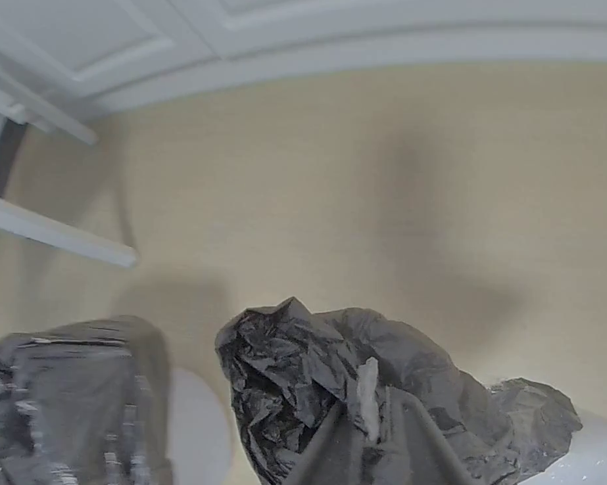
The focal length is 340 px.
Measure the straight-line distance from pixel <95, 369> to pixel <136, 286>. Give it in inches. About 12.3 in
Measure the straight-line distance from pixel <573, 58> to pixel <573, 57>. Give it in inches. About 0.1 in
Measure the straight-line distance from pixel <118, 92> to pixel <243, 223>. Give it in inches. About 17.6 in
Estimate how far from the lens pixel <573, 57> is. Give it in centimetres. About 32.6 cm
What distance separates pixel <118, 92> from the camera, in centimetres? About 65.1 cm
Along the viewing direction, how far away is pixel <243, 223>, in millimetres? About 495 mm
